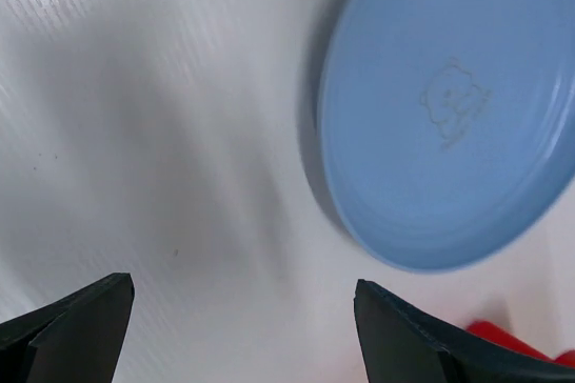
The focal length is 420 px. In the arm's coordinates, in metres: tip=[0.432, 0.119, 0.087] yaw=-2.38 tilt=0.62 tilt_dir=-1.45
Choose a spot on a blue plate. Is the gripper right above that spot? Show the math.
Blue plate: pixel (457, 102)
Going straight down, the gripper lands at: (190, 222)
Error right in the image ≈ 0.156 m
Error up in the image ≈ 0.056 m
Image right, in the arm's axes = (cos(yaw), sin(yaw)) = (cos(-2.38), sin(-2.38)) = (-0.724, -0.690)
Image up, in the arm's axes = (-sin(yaw), cos(yaw)) = (0.690, -0.724)
Move = error right × image right + error up × image up = 0.156 × (-0.724, -0.690) + 0.056 × (0.690, -0.724) = (-0.074, -0.148) m
Goal = tip + move = (0.432, 0.119) + (-0.074, -0.148) = (0.358, -0.029) m
Length of the move = √((-0.074)² + (-0.148)²) = 0.165 m
Lined up (within 0.02 m)? 0.165 ≥ 0.02, so no
